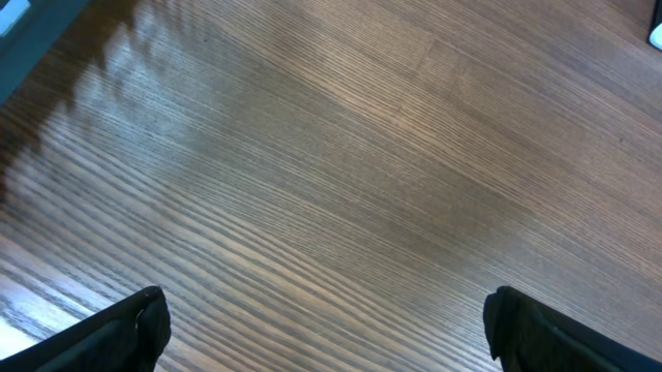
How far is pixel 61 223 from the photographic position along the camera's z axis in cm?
22.6

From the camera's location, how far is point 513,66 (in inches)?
12.42

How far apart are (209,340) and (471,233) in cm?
21.8

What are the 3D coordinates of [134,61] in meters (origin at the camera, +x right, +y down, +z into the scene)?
(-0.149, -0.096, 0.252)

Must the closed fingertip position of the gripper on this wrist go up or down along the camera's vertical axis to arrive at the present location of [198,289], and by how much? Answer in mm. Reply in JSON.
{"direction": "down", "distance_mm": 38}

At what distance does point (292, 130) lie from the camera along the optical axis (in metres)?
0.266

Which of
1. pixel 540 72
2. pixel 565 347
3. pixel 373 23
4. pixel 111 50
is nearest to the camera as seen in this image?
pixel 565 347

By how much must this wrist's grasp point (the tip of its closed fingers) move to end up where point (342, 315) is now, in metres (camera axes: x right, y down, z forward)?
(0.009, 0.062, 0.155)

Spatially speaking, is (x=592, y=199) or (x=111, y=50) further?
(x=592, y=199)

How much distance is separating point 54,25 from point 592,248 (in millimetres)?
466

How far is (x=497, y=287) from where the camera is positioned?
27.7cm

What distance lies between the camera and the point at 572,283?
0.954 feet

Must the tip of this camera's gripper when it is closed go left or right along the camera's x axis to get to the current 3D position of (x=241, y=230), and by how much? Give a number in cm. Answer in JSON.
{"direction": "left", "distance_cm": 6.5}

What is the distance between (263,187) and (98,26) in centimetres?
17.4

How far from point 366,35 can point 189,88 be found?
154 mm

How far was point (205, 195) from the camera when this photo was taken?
246 mm

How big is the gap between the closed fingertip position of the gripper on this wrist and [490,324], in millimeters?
49

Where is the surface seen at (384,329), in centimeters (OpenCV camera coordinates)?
(4.0, 10.8, 25.5)

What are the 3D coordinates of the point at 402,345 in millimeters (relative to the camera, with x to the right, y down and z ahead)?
(55, 121, 255)

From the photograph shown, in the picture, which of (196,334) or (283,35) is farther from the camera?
(283,35)

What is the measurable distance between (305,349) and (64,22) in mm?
294

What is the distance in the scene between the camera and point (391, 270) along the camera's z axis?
0.863 feet

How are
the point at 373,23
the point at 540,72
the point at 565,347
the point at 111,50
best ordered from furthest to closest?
the point at 540,72 → the point at 373,23 → the point at 111,50 → the point at 565,347

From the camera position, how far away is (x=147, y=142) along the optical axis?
24.4 centimetres

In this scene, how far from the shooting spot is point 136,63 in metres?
0.251

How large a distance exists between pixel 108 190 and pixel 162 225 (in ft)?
0.148

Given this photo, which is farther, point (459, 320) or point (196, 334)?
point (459, 320)
